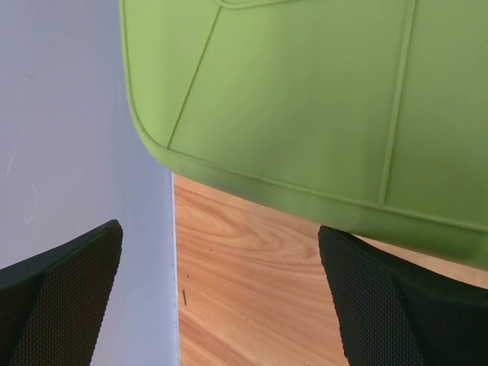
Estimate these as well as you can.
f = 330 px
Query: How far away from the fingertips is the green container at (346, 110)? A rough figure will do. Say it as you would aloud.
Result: seven centimetres
